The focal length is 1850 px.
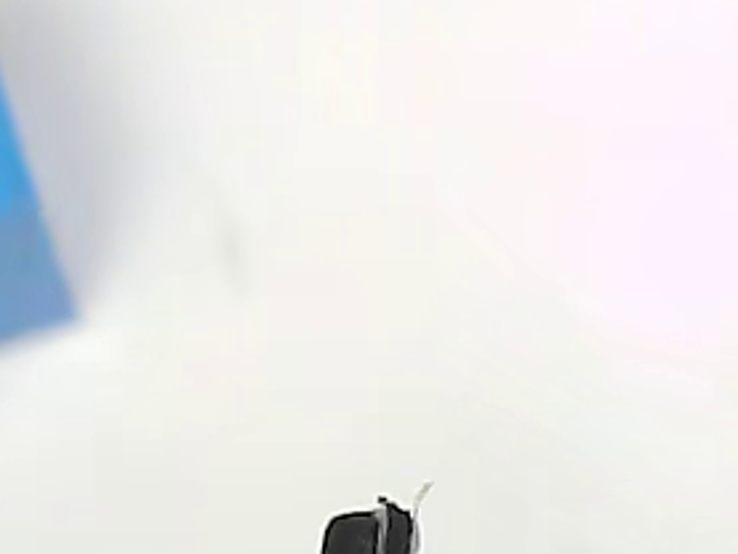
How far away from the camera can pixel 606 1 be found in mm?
327

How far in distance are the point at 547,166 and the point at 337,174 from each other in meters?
0.036

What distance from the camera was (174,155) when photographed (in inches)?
12.30

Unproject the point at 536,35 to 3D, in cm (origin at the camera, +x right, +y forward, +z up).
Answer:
(2.9, 32.3, 4.3)

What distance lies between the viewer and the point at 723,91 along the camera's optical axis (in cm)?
32.2

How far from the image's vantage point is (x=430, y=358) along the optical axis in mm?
302

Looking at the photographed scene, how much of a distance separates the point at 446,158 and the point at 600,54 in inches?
1.36

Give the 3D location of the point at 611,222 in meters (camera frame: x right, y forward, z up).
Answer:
(0.041, 0.312, 0.009)

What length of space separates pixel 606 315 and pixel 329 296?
46mm

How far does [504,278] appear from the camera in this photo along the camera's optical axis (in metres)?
0.307

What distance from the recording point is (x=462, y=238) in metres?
0.310

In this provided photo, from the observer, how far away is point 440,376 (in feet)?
0.987

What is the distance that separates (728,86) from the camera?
1.056ft

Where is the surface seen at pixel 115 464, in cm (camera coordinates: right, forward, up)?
(-4.1, 29.2, -3.0)

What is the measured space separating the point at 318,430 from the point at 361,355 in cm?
1.5

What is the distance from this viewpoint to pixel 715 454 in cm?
29.8

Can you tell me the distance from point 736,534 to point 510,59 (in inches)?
3.61

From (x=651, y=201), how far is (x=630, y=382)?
0.033 m
